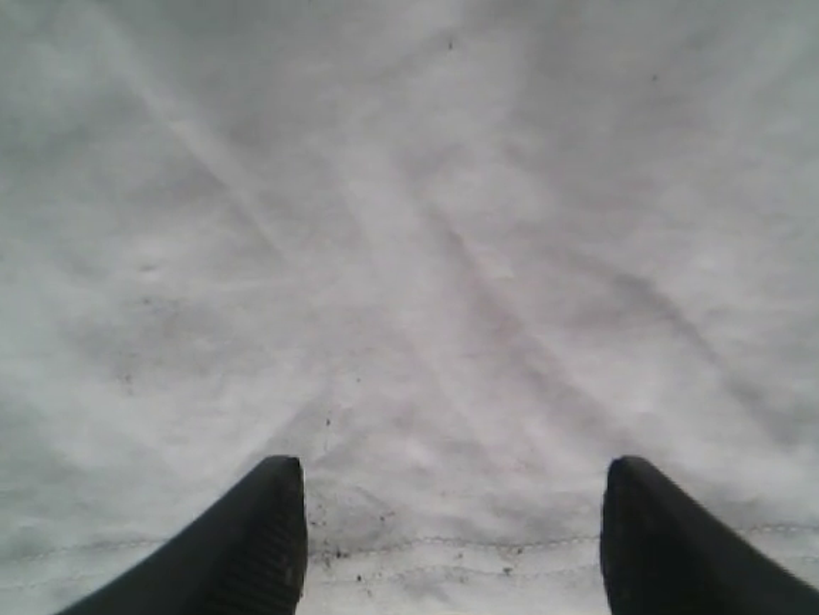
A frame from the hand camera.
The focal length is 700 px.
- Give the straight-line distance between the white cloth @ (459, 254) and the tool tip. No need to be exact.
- About 56 mm.
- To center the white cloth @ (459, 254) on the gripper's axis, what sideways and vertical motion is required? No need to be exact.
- 1 mm to the right; 33 mm up.
